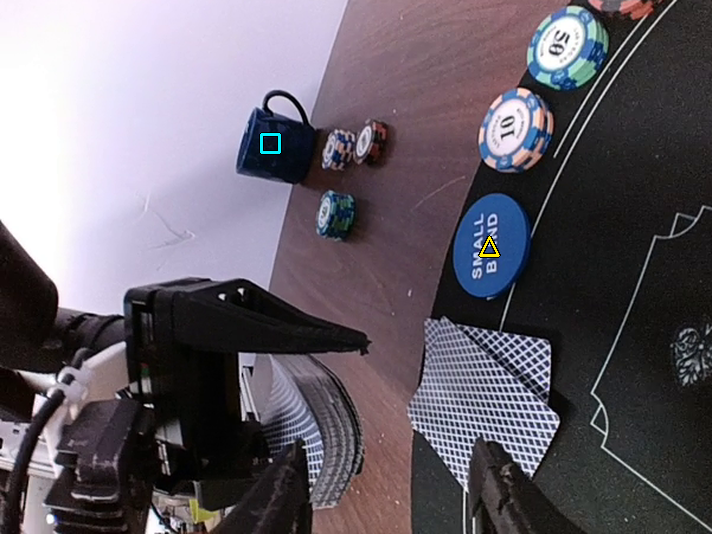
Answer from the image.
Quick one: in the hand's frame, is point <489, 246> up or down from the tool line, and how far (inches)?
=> up by 0.6 inches
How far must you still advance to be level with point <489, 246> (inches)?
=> 4.0 inches
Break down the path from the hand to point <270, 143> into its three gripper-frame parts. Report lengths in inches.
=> left by 5.6 inches, up by 0.6 inches, forward by 16.2 inches
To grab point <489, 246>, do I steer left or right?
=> right
